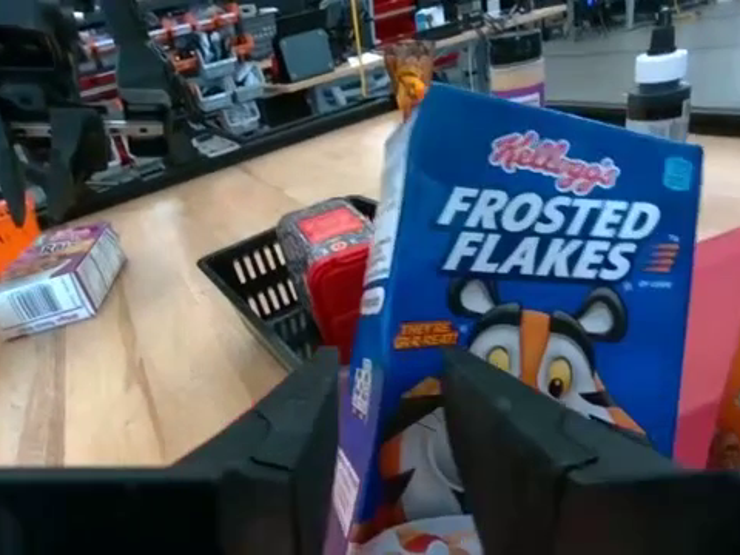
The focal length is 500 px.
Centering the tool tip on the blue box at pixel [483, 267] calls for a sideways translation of 2.1 centimetres to the right.
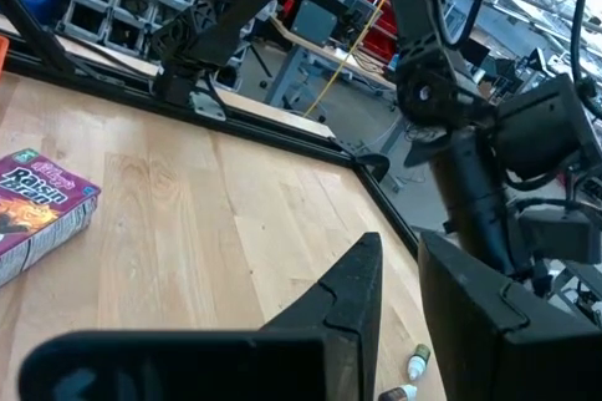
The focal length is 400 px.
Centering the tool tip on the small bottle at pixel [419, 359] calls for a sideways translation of 5.4 centimetres to the right.
